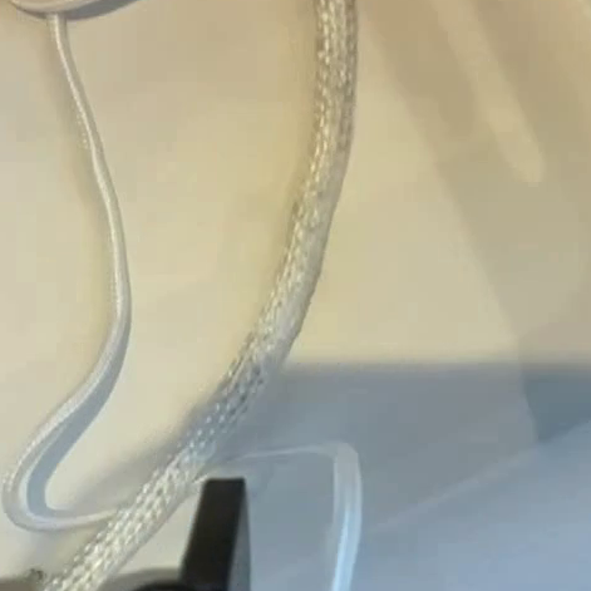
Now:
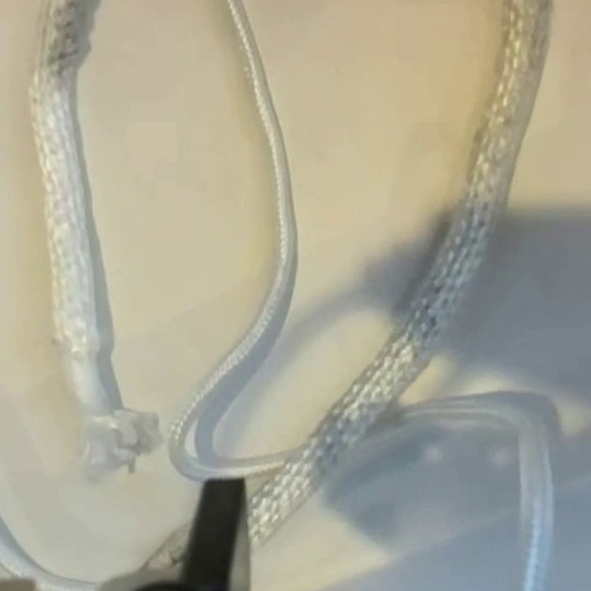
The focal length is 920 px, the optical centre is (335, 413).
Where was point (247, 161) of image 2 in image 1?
[83, 226]
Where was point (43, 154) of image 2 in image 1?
out of view
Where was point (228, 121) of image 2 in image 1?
[65, 189]
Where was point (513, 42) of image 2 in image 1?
[323, 128]
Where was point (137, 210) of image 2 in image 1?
out of view
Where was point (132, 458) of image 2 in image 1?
out of view
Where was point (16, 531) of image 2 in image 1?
out of view
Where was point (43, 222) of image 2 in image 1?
out of view
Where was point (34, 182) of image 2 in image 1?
out of view
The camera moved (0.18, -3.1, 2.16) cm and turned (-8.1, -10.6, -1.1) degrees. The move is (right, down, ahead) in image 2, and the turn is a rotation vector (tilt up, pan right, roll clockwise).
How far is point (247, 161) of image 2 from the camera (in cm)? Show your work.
Same point in image 1: (83, 226)
Lens distortion: small
With the camera's turn undone = (83, 226) rotated by (8.1, 10.6, 1.1) degrees = (258, 91)
Parallax in y = 91 - 161 = -70 px
Pixels from centre = 91 - 413 = -322 px
Depth = (focal length · move down - pixels from centre · move ahead) / parallax = (920 · (-3.1) - (-322) · 2.16) / (-70) = (-2852 - (-695.52)) / (-70) = -2156.48 / (-70) = 30.8 cm
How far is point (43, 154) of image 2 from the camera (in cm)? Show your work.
Same point in image 1: out of view, so can't triangulate
Depth by eye ≈ 31.8 cm
